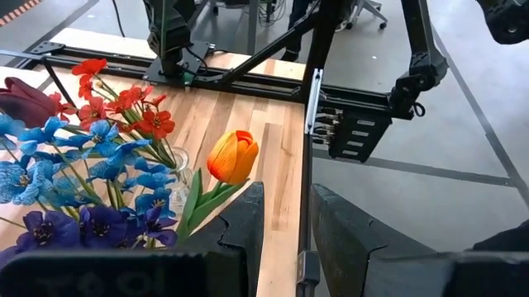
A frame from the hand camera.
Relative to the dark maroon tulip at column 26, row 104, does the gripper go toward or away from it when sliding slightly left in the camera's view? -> toward
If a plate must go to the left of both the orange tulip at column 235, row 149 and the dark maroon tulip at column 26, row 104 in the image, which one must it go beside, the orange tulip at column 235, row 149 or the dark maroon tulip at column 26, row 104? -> the dark maroon tulip
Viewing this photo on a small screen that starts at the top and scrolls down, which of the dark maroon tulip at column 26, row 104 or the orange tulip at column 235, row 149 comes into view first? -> the dark maroon tulip
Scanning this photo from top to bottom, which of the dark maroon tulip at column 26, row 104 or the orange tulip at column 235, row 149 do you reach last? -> the orange tulip
